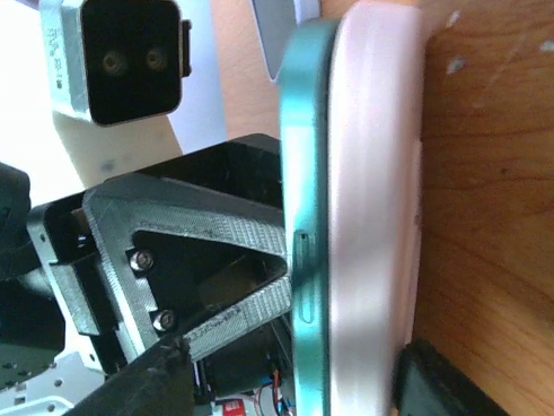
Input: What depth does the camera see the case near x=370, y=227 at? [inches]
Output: The case near x=370, y=227 sits about 2.8 in away.
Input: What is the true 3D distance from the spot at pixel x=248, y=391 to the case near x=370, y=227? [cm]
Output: About 41.0 cm apart.
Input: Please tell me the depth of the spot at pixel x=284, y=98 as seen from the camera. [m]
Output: Its depth is about 0.071 m.
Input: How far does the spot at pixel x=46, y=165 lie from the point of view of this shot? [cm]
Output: The spot at pixel x=46, y=165 sits about 62.2 cm away.
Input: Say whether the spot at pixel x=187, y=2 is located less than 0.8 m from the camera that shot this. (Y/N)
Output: Y
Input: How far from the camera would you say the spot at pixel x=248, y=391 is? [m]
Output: Roughly 0.438 m from the viewpoint.
